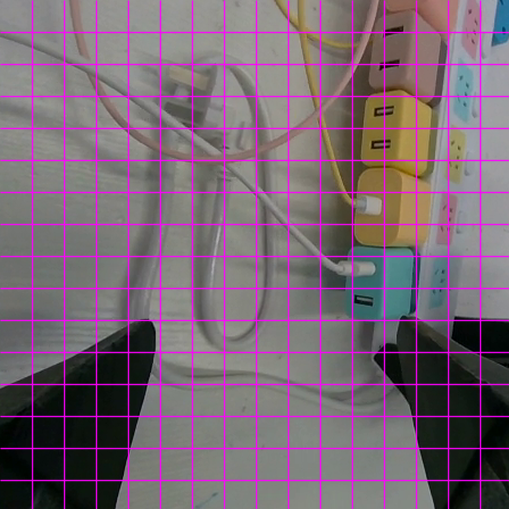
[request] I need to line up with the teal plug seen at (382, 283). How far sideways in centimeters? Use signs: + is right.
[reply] 5.2
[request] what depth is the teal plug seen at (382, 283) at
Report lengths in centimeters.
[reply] 23.9
